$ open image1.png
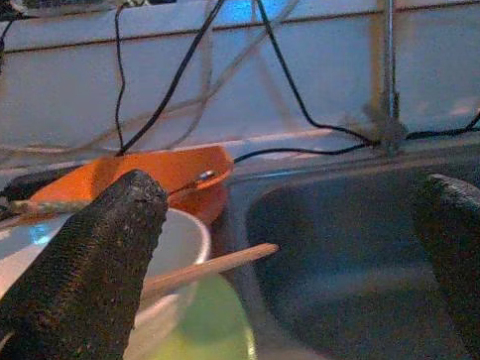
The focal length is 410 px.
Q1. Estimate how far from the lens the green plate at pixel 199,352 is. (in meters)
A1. 0.223 metres

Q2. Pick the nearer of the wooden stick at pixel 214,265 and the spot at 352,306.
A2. the wooden stick at pixel 214,265

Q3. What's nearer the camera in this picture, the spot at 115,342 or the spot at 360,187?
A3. the spot at 115,342

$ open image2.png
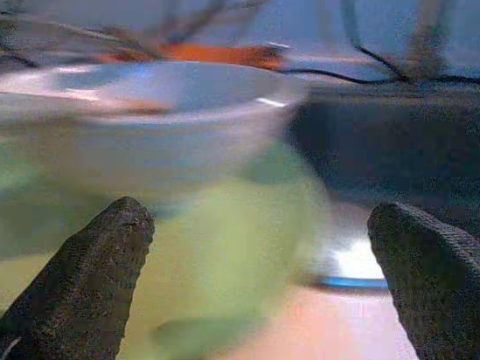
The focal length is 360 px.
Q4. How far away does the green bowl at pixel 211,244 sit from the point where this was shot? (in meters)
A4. 0.164 metres

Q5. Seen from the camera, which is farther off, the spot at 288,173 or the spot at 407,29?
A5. the spot at 407,29

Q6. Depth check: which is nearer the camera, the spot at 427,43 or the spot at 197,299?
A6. the spot at 197,299

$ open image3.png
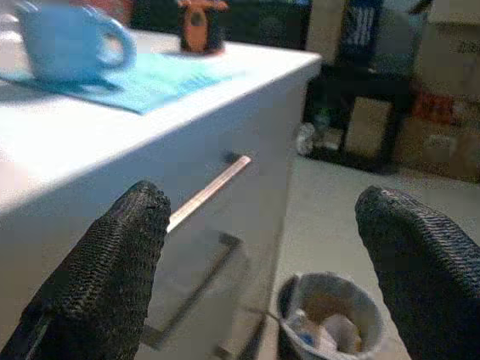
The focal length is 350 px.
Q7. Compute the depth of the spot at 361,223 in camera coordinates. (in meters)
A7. 0.101 metres

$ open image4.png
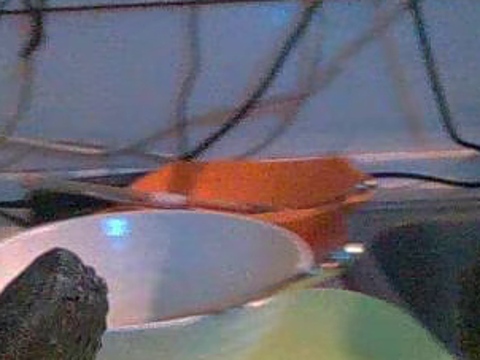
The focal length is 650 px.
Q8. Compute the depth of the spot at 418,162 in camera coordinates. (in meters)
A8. 0.665 metres

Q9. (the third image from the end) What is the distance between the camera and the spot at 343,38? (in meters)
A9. 0.529 metres

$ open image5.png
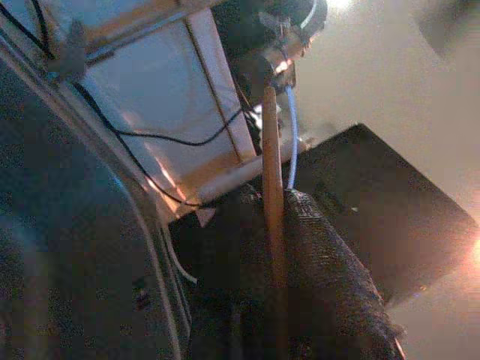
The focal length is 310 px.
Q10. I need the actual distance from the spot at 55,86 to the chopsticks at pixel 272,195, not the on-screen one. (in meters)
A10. 0.386 metres

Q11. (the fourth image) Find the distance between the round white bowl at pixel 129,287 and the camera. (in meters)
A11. 0.346 metres

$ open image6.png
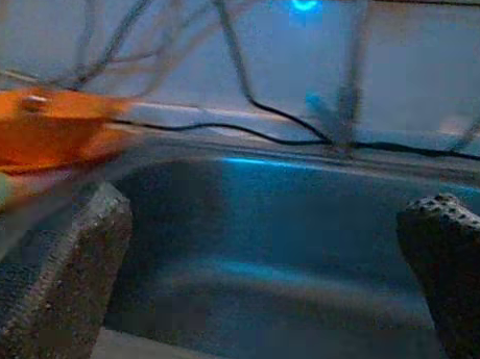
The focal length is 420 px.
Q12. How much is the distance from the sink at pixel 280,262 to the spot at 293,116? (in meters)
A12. 0.193 metres

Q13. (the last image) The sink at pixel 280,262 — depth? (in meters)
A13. 0.532 metres

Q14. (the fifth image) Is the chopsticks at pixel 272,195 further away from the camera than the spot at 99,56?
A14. no

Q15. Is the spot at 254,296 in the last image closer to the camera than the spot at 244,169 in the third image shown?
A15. no

